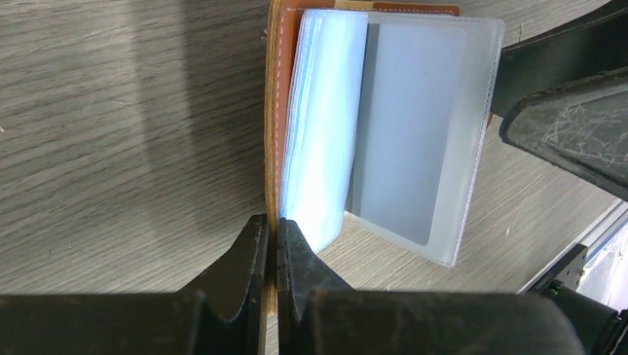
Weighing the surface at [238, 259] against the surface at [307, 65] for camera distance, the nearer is the surface at [238, 259].
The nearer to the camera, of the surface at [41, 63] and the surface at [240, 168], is the surface at [41, 63].
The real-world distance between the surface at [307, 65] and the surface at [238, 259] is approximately 62 millimeters.
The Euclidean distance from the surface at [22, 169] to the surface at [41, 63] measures 33 millimeters.
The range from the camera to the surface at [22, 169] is 120 millimeters.
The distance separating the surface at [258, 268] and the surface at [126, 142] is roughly 76 millimeters.
